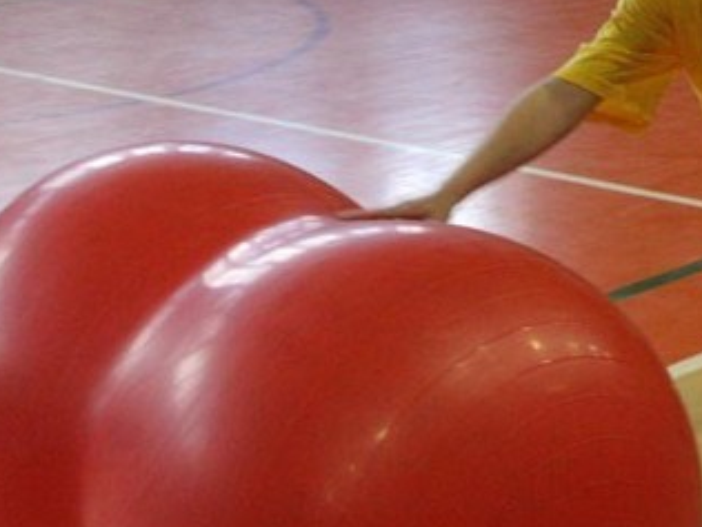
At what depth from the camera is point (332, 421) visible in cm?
315

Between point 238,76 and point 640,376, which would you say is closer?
point 640,376

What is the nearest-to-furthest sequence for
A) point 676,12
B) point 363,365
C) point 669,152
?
point 363,365
point 676,12
point 669,152

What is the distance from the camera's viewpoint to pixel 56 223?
12.4 ft

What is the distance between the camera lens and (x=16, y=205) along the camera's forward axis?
12.8ft

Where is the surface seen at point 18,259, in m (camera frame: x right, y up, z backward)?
(-0.57, 0.01, -3.76)

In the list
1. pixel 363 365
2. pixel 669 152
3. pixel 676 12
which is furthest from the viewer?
pixel 669 152

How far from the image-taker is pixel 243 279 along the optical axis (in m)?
3.41

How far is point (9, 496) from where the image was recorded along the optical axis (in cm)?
365

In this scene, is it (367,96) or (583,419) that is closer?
(583,419)

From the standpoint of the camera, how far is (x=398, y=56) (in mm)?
9376

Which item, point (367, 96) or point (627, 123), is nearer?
point (627, 123)

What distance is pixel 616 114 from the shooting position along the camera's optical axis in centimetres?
416

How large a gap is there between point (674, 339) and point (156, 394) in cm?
261

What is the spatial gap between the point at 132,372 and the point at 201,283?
0.59 feet

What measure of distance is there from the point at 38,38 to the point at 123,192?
6.29 metres

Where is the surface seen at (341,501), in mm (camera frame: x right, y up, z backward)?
(-14, -334, -3103)

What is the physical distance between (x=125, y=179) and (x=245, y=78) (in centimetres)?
517

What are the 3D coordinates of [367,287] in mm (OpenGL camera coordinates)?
(25, -36, -3288)

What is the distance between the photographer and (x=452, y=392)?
3.17 meters

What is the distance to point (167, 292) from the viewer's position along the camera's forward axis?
361 centimetres

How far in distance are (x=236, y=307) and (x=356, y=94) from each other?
538 centimetres

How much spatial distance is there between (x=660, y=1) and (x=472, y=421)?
1.24m
